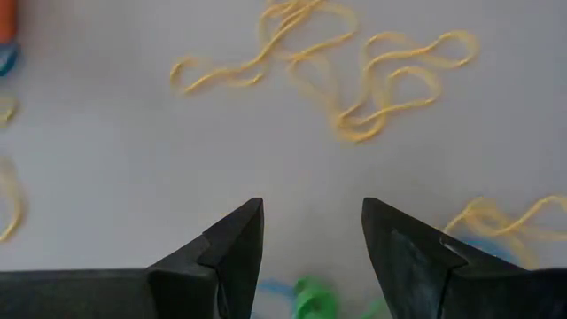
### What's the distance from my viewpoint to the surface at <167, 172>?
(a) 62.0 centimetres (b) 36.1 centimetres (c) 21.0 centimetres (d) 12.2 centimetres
c

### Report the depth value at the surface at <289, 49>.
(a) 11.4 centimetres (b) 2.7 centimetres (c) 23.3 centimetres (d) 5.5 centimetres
c

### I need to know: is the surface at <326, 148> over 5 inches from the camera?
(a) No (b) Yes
b

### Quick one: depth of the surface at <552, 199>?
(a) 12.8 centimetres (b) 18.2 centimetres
b

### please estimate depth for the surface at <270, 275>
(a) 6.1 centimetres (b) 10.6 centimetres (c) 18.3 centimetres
c

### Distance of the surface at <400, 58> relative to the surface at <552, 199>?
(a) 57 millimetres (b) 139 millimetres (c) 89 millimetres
b

